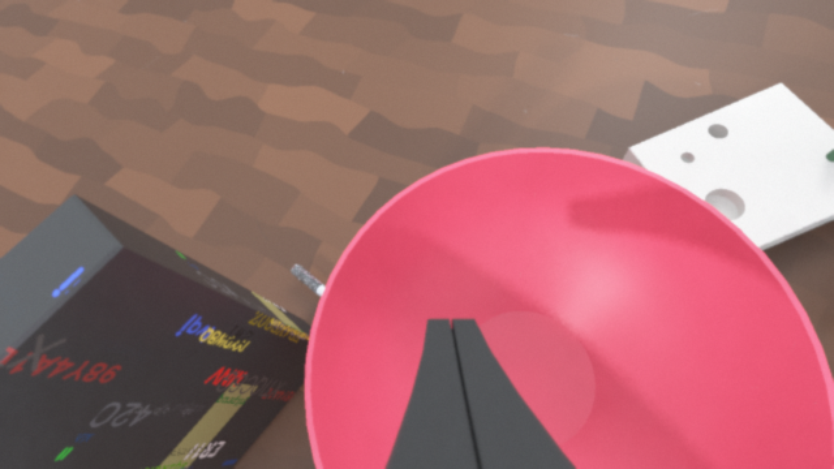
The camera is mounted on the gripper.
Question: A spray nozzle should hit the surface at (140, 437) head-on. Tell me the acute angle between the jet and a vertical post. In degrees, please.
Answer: 90 deg

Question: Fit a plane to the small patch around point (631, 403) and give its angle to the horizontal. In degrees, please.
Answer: 33 deg

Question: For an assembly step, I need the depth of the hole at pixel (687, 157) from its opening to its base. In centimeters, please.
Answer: 0.5cm

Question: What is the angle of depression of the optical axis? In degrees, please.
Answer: 64 deg

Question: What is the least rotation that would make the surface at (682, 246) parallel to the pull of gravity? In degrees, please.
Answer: 17 deg

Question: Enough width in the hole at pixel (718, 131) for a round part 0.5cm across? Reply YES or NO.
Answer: YES

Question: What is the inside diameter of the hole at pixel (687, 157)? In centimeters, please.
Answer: 0.6cm

